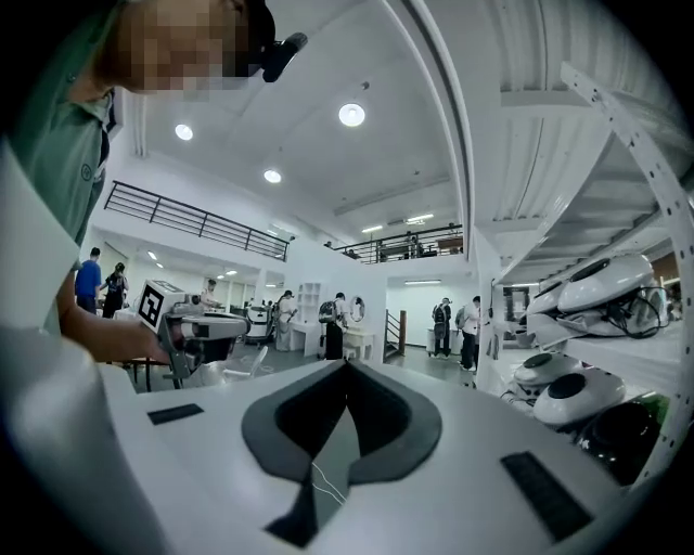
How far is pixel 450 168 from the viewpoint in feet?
14.469

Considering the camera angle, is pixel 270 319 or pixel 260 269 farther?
pixel 260 269

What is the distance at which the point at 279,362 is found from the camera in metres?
3.049

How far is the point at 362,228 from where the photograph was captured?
8931 mm

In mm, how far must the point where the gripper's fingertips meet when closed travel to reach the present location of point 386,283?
3481

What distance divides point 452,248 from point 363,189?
13.475 feet

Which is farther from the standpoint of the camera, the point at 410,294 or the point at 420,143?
the point at 410,294

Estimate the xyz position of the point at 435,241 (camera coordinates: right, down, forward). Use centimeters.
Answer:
(264.0, -119.5, 456.4)

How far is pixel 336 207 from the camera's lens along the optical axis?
23.872 ft

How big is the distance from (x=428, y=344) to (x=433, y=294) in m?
1.702

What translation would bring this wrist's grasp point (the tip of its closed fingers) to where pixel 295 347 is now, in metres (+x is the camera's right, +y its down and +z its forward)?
(-1.402, 1.741, 4.018)

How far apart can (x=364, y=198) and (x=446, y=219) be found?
3921mm

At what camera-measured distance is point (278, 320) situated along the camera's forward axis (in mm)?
4128

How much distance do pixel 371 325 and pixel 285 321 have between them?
226.4cm

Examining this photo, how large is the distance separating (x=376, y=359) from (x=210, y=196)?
271.37 inches

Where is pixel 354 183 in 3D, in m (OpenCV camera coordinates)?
(0.232, -3.755, 5.820)

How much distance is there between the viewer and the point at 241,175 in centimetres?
467.3

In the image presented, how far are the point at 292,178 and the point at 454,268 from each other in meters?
6.166

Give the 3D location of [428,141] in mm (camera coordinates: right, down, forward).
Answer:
(2386, -4119, 3705)

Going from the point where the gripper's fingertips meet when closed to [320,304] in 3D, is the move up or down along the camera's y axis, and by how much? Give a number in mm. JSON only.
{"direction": "down", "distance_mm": 552}

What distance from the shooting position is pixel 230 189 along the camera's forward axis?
471.3 cm

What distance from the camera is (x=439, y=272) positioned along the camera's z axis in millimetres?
4231

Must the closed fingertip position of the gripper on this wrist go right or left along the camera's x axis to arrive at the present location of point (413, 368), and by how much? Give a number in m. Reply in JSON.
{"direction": "right", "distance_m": 1.460}

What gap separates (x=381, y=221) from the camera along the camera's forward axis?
325.98 inches

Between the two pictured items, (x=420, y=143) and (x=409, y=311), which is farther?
(x=409, y=311)
